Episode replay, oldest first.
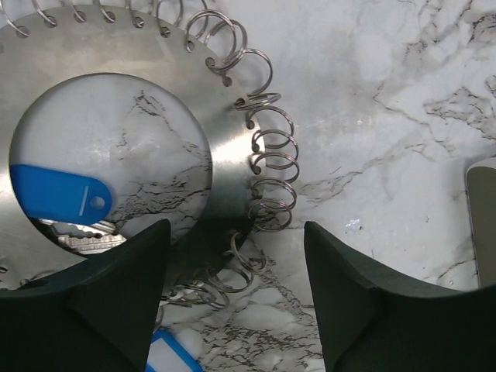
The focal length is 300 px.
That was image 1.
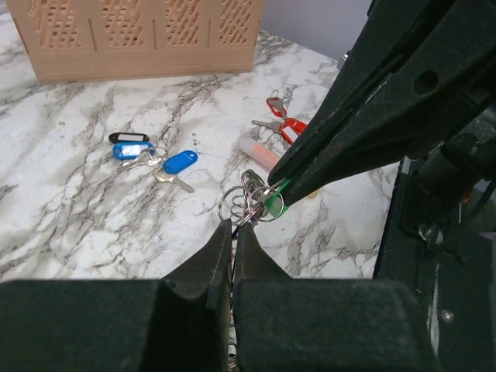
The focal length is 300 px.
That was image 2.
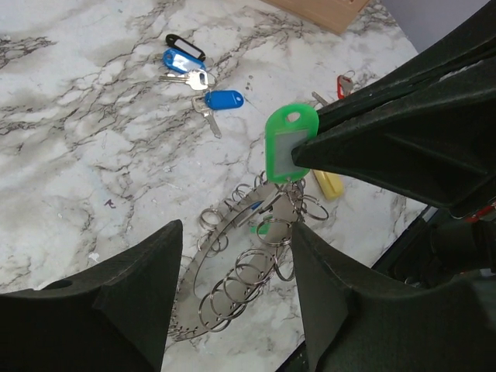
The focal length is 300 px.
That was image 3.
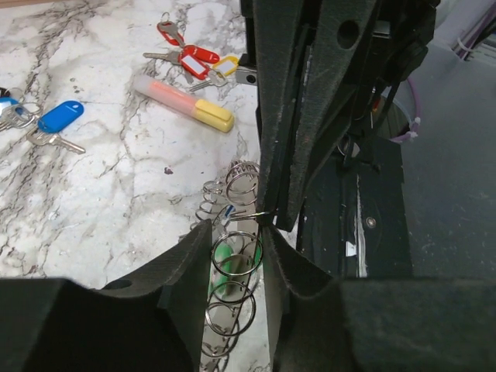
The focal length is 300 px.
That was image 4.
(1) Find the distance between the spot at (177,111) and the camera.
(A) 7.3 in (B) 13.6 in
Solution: (B)
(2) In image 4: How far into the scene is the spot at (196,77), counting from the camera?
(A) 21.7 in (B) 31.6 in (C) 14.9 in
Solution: (C)
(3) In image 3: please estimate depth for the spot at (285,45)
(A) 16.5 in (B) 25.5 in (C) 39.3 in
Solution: (A)
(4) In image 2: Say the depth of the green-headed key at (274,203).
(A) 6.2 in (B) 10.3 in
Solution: (A)
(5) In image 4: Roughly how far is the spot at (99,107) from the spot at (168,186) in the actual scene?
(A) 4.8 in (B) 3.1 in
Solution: (A)
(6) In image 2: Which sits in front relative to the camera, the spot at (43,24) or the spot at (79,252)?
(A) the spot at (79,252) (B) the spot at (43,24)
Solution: (A)
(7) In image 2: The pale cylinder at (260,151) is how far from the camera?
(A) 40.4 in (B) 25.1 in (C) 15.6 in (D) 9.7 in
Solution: (C)
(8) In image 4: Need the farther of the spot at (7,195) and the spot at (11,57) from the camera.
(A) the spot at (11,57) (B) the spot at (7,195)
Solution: (A)
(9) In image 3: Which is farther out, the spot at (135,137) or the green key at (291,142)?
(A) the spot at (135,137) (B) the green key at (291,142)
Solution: (A)
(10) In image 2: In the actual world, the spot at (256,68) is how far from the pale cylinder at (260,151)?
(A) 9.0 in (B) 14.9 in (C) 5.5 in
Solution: (A)
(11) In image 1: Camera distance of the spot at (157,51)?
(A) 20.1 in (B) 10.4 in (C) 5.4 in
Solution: (C)
